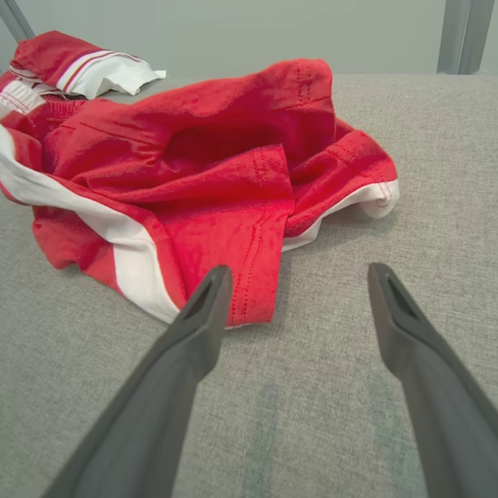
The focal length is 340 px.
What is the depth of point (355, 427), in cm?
13.1
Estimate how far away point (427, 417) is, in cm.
6.8
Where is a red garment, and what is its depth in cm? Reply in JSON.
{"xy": [184, 182], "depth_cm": 17.7}
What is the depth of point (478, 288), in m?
0.155
